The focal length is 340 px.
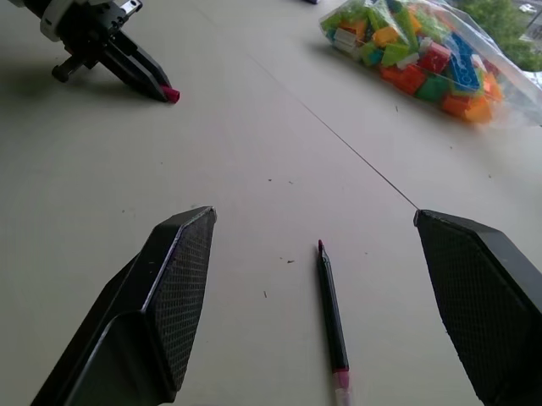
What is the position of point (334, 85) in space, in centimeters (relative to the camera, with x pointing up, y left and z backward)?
(17.1, -9.9, -48.5)

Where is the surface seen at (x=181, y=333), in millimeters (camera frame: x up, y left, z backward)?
(-29, 19, -73)

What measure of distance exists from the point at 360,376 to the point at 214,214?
0.182 m

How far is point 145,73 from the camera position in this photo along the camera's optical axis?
339 mm

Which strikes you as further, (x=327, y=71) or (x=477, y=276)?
(x=327, y=71)

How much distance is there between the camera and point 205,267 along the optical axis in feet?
0.312

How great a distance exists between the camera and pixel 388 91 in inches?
20.43

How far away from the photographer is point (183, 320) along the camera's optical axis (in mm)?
74

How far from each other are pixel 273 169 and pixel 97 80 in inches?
8.16

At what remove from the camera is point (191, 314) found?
81 millimetres

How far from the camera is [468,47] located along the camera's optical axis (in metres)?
0.487

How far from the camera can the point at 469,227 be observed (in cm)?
7.7

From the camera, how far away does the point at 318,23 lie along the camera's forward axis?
613mm

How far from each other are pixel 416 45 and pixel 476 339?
20.93 inches

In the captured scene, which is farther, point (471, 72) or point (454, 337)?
point (471, 72)

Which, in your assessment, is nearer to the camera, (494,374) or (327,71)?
(494,374)

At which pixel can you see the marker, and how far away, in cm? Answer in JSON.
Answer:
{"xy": [332, 315], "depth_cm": 24.5}

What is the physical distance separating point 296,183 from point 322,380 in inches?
7.12
